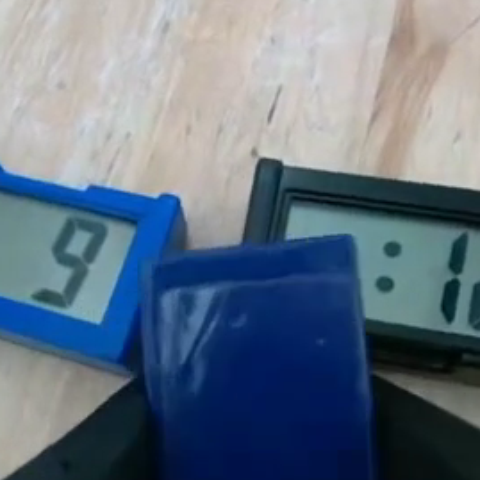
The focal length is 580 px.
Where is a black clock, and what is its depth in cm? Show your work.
Pixel: (473, 257)
Opposite edges: (411, 366), (433, 186)
Apparent size = sqrt((433 - 411)^2 + (366 - 186)^2) = 181 px
True size: about 3.6 cm
Depth = focal length * true size / apparent size = 580 * 3.6 / 181 = 11.5 cm
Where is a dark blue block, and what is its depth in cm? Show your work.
Pixel: (256, 364)
Opposite edges: (159, 442), (372, 419)
Apparent size = sqrt((372 - 159)^2 + (442 - 419)^2) = 214 px
True size: about 3.2 cm
Depth = focal length * true size / apparent size = 580 * 3.2 / 214 = 8.7 cm
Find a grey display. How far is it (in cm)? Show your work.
Pixel: (29, 250)
Opposite edges: (2, 295), (30, 199)
Apparent size = sqrt((30 - 2)^2 + (295 - 199)^2) = 100 px
True size: about 2.1 cm
Depth = focal length * true size / apparent size = 580 * 2.1 / 100 = 12.2 cm
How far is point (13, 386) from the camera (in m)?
0.126
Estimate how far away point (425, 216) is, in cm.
11.4
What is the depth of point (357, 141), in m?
0.131
